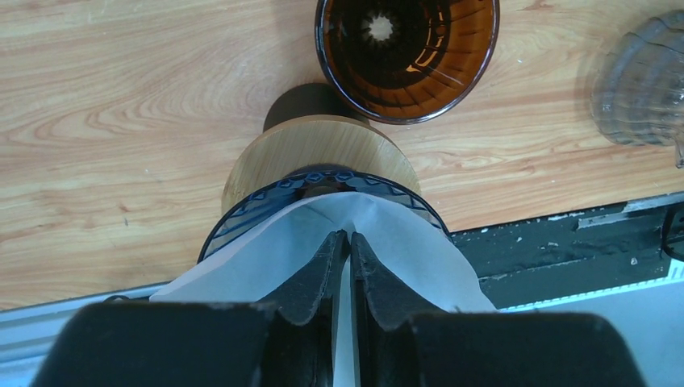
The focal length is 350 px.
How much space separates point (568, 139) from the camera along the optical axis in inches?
12.88

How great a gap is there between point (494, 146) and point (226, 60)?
0.797 ft

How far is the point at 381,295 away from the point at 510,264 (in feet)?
1.16

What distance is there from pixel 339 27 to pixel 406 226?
0.18 metres

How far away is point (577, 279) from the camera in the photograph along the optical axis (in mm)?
405

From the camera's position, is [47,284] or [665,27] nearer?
[665,27]

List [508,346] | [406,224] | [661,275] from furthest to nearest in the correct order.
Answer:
1. [661,275]
2. [406,224]
3. [508,346]

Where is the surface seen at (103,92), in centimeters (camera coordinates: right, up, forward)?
(-19.1, 8.1, 26.8)

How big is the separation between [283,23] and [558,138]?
0.873ft

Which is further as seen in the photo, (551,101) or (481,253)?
(481,253)

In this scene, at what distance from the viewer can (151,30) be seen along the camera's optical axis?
253 mm

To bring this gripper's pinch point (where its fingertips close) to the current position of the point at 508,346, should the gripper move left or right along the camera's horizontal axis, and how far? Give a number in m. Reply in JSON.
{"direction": "right", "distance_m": 0.016}

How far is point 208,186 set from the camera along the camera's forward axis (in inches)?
12.30

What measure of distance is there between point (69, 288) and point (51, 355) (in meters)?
0.41

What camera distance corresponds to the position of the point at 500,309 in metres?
0.41

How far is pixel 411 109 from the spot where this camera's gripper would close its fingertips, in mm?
113

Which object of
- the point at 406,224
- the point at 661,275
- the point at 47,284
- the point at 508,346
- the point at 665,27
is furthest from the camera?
the point at 661,275

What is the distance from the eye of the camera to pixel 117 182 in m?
0.30

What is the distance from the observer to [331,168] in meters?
0.15

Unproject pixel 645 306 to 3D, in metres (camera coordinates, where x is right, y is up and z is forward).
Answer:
(0.382, -0.142, 0.443)

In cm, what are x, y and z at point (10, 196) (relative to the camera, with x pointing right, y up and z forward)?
(-29.2, 0.0, 29.7)

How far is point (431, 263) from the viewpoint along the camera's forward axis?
13.7 cm

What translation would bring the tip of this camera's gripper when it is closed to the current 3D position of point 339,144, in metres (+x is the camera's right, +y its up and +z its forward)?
(-0.002, 0.041, 0.007)

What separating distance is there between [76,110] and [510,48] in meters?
0.35

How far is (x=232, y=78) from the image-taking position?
0.897 ft

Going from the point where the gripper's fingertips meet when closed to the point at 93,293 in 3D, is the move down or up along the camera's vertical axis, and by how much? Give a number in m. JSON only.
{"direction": "down", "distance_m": 0.081}

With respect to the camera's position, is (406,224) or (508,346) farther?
(406,224)
